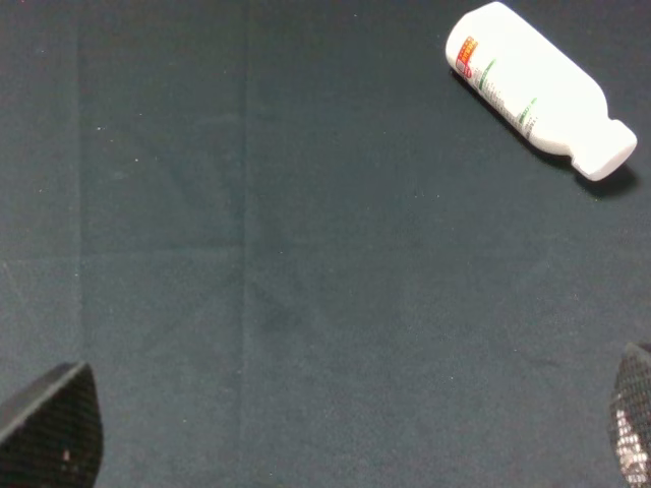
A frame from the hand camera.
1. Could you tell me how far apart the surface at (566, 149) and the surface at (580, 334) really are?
Estimated: 13.1 cm.
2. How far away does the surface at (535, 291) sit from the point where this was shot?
Estimated at 39.7 cm.
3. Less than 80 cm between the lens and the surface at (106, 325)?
yes
